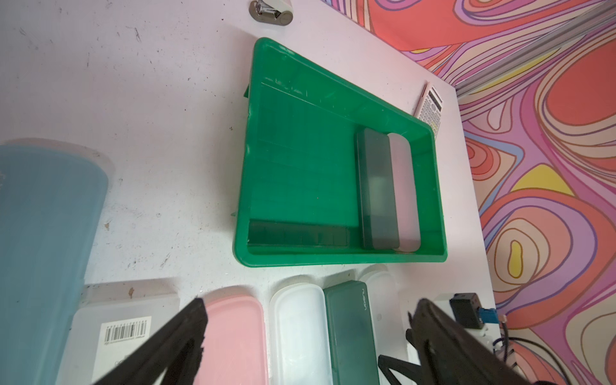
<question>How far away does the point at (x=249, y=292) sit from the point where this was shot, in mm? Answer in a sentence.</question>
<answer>I'd estimate 257 mm.</answer>
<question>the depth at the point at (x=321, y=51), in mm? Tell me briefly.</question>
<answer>400 mm, roughly.</answer>
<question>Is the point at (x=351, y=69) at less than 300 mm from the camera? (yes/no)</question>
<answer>no</answer>
